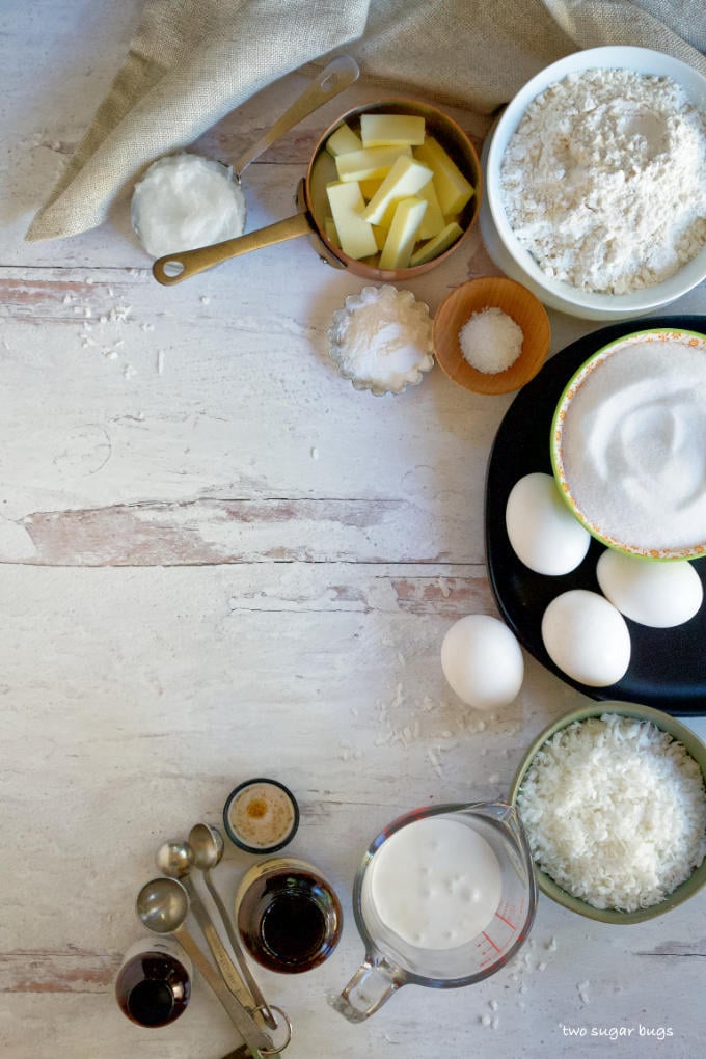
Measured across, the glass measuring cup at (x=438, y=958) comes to 8.9 cm.
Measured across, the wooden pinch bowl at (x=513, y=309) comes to 6.3 cm.
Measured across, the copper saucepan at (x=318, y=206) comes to 7.5 cm.
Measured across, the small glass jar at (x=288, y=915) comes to 5.4 cm.
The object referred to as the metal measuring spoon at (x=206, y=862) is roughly 11.7 cm long.
